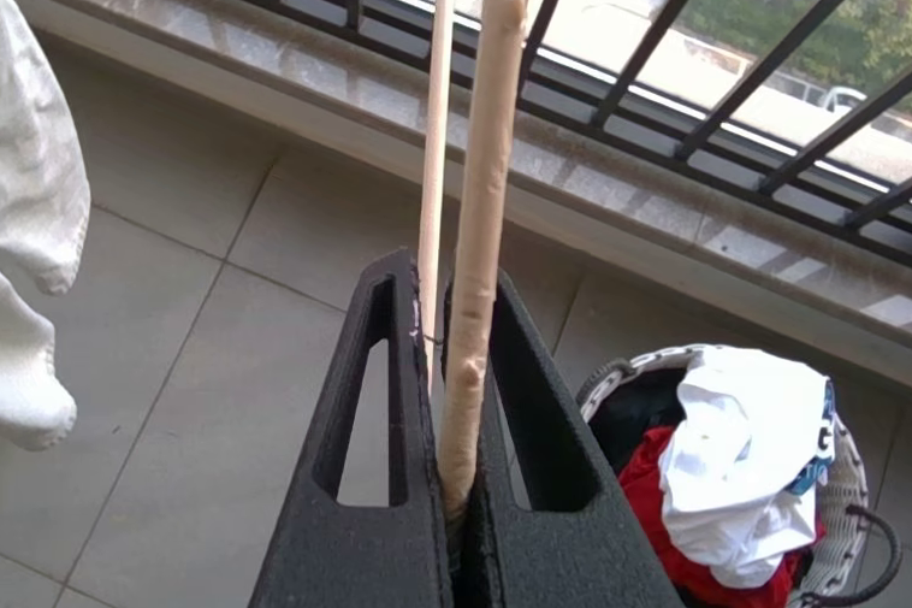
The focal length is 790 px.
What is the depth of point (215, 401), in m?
1.346
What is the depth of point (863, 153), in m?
1.070
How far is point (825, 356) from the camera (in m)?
1.362
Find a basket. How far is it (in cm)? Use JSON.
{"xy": [848, 518], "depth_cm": 102.1}
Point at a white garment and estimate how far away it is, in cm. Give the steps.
Position in the image: (741, 449)
Edges: (719, 582), (769, 354)
Apparent size = sqrt((769 - 719)**2 + (582 - 354)**2) = 233 px
Physical size ~ 29.4 cm
Depth = focal length * physical size / apparent size = 790 * 29.4 / 233 = 99.7 cm
